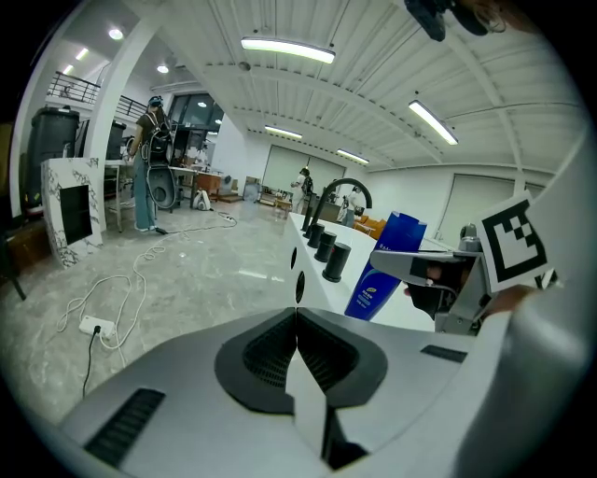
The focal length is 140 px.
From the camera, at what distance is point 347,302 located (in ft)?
0.843

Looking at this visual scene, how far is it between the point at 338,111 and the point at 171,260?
4.112 metres

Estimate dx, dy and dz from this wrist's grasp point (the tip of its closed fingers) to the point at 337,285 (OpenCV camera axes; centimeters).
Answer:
(8.8, 5.1, 19.8)

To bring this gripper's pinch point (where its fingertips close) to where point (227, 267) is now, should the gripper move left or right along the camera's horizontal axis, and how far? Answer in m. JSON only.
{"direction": "left", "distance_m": 0.613}

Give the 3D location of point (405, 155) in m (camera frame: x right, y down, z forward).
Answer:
(3.360, -2.578, 3.276)

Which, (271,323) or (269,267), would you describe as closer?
(271,323)

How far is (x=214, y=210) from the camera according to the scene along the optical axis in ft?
9.221

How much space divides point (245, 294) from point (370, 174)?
6276mm

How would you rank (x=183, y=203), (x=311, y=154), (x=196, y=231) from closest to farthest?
1. (x=196, y=231)
2. (x=183, y=203)
3. (x=311, y=154)

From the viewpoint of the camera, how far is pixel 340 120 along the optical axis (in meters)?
2.932

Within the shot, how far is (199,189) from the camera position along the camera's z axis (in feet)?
10.102

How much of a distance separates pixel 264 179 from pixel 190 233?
3.795 m

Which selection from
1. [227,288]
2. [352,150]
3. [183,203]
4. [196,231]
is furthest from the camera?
[352,150]

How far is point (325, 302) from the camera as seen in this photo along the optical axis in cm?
26.0

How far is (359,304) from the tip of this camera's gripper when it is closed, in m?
0.130

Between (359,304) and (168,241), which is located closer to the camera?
(359,304)

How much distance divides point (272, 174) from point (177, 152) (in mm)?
4637

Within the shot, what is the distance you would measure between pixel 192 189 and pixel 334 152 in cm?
446.5

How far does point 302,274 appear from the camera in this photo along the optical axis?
46.2 centimetres

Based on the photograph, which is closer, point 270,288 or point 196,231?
point 270,288

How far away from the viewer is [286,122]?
362.7 centimetres

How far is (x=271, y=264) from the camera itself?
1.441m

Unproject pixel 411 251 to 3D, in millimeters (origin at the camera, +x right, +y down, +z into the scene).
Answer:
(146, 15, 147)

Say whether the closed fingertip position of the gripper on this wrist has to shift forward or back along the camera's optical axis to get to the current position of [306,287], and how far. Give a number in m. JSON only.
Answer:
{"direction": "forward", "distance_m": 0.287}

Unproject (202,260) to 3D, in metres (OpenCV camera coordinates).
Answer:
(-0.838, 0.193, 1.141)

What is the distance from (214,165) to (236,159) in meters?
0.938

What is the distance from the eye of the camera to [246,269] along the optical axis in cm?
123.7
